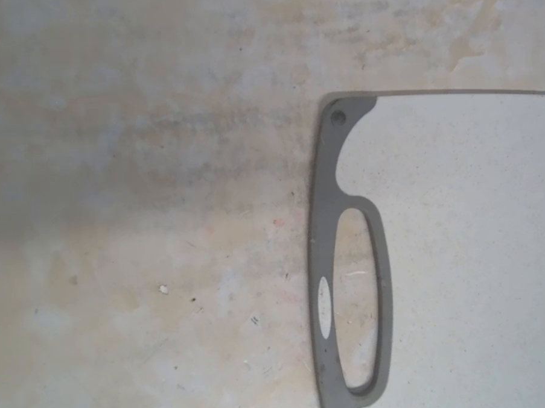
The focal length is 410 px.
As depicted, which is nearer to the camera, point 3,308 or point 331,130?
point 3,308

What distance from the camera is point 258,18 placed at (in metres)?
0.20

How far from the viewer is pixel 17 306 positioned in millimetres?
165

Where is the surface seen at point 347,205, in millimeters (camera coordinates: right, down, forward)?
(39, 1, 205)

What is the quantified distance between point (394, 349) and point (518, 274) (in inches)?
3.65

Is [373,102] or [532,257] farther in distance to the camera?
[532,257]

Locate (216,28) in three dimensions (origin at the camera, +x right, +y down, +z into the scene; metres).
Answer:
(-0.025, -0.074, 0.189)

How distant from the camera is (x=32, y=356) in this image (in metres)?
0.17

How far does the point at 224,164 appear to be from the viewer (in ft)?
0.62

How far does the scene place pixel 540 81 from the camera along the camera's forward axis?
24.2cm

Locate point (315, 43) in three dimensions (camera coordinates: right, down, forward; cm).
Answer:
(2.2, -7.3, 20.2)

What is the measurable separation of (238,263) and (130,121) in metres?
0.07

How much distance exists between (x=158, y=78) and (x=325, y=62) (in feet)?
0.26

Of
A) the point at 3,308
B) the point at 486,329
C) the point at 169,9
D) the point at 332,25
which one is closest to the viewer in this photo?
the point at 3,308

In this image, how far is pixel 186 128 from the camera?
18.5cm

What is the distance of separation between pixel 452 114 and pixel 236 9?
127 millimetres

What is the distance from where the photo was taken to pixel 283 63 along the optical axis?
0.649 ft

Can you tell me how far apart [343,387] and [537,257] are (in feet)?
0.47

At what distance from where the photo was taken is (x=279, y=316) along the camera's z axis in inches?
7.66

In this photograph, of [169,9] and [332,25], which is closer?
[169,9]

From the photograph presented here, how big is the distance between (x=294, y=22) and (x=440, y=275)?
0.15 m

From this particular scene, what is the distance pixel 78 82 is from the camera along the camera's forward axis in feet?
0.57

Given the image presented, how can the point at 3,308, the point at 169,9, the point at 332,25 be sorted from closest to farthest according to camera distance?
the point at 3,308, the point at 169,9, the point at 332,25
